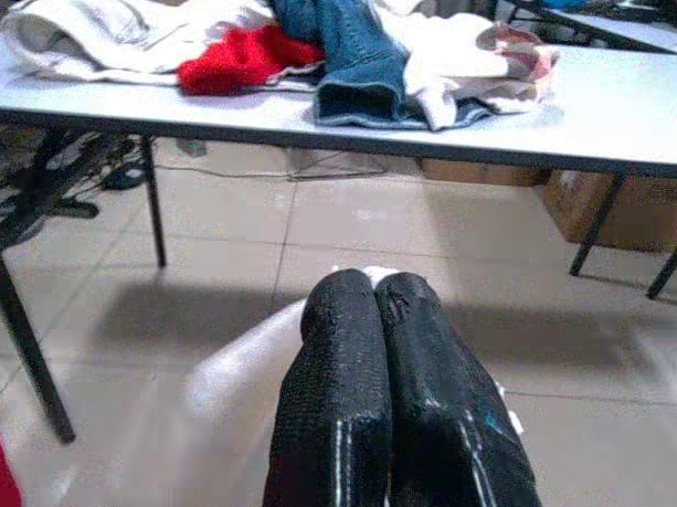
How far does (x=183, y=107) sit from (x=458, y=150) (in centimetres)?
29.1

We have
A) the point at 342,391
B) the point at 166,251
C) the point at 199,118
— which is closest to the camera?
the point at 342,391

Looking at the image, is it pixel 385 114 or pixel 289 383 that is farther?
pixel 385 114

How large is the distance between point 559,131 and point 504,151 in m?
0.107

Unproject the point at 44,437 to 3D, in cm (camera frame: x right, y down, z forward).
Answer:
(-60.3, 37.9, 89.5)

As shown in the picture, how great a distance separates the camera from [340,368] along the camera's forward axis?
6.1 centimetres

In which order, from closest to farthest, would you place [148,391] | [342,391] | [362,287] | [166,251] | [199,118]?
[342,391]
[362,287]
[199,118]
[148,391]
[166,251]

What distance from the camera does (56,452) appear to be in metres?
0.873

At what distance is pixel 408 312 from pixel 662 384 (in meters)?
1.294

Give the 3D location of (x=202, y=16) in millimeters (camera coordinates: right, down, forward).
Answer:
(-206, -359, 669)

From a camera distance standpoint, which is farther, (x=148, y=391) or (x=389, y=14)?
(x=148, y=391)

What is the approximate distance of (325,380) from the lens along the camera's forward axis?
0.060 meters

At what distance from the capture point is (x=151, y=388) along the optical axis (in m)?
0.997

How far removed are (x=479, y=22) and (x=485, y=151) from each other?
0.278m

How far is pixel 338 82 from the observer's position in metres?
0.442

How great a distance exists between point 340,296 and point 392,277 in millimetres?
15

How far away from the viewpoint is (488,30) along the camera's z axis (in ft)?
1.980

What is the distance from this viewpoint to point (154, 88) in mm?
511

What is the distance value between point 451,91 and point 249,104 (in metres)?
0.226

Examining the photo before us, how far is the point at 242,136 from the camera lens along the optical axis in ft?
1.444

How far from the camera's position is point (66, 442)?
877mm

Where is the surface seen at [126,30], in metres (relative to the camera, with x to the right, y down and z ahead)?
(-0.268, -0.282, 0.557)

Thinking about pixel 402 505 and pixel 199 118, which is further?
pixel 199 118
